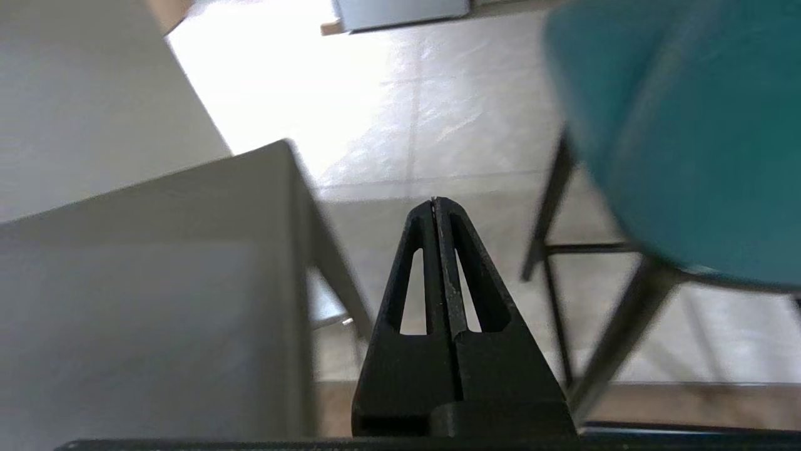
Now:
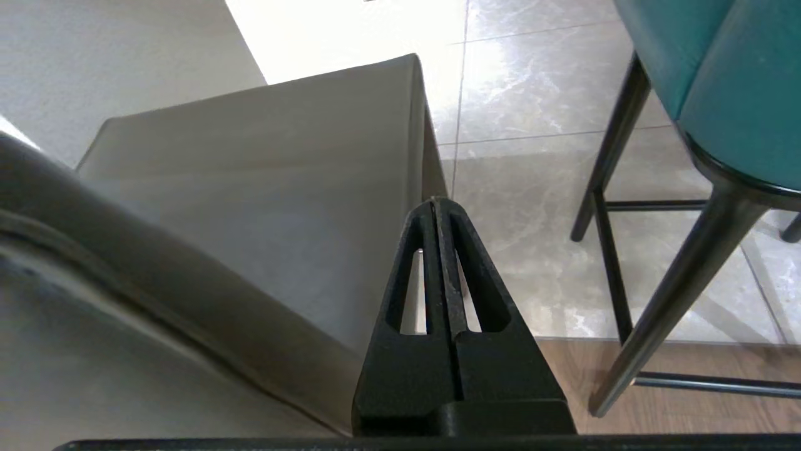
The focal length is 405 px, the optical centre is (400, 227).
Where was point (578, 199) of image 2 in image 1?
[527, 238]
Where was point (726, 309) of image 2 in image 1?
[666, 348]
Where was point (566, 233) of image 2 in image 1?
[516, 273]
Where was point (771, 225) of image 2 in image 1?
hidden
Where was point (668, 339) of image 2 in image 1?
[616, 381]
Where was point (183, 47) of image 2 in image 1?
[118, 85]
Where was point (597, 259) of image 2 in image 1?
[544, 301]
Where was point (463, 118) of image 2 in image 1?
[415, 156]
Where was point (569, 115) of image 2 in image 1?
[517, 154]
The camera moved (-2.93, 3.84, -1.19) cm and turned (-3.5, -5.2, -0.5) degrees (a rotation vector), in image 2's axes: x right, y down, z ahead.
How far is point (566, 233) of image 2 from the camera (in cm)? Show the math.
Same point in image 1: (516, 273)
Lens distortion: small
With the camera's turn undone = (516, 273) rotated by (3.5, 5.2, 0.5) degrees = (556, 250)
Parallax in y = 250 - 233 = 17 px
Pixels from centre = 250 - 227 = 23 px
Depth = (focal length * move down - pixels from centre * move ahead) / parallax = (405 * 3.84 - 23 * (-1.19)) / 17 = (1555.2 - (-27.37)) / 17 = 1582.57 / 17 = 93.1 cm
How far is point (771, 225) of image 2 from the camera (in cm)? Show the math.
Same point in image 1: hidden, so can't triangulate
Depth ≈ 82.6 cm
